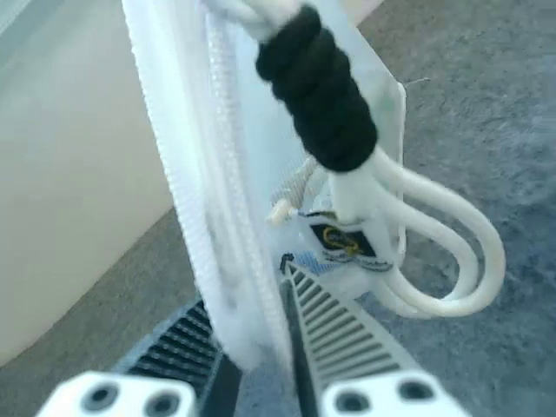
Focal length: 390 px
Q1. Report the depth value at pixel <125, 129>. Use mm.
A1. Roughly 463 mm

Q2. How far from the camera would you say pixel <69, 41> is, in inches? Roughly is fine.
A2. Roughly 15 in

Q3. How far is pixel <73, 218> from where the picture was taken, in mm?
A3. Roughly 510 mm

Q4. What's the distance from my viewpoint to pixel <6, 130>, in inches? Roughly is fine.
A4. Roughly 16 in

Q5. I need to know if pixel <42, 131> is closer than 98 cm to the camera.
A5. Yes

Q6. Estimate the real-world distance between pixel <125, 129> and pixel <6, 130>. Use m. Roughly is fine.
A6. Roughly 0.12 m

